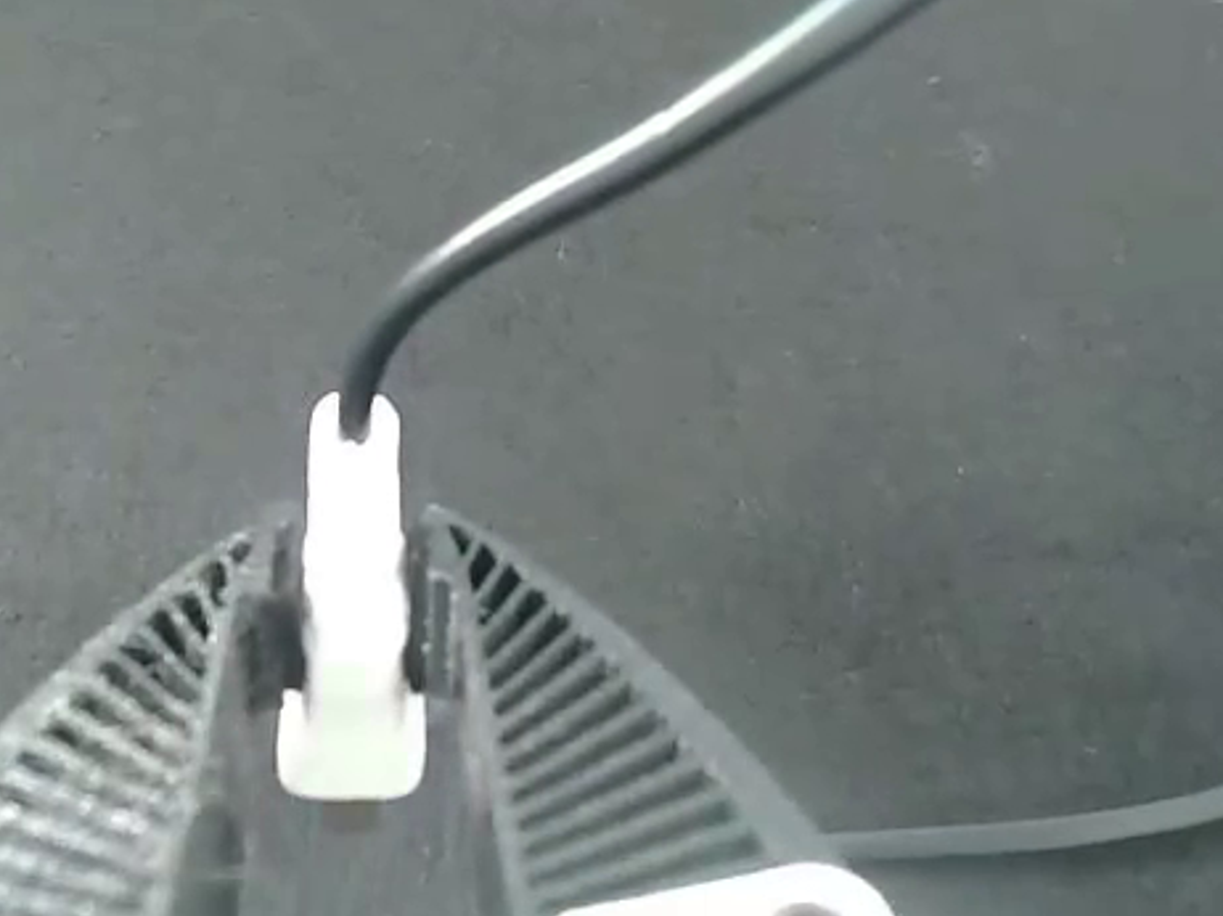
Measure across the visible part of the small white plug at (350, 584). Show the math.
True span ≈ 4.1 cm
Edges: (350, 440), (350, 800)
Apparent span = 800 − 440 = 360 px
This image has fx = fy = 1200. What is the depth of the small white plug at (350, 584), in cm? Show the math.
Depth = focal length × true span ÷ apparent span = 1200 × 4.1 ÷ 360 = 13.7 cm
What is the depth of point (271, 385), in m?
0.280
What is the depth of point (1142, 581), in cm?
22.2
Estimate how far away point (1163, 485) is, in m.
0.231
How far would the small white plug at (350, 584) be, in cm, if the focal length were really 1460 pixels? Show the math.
Depth = focal length × true span ÷ apparent span = 1460 × 4.1 ÷ 360 = 16.6 cm
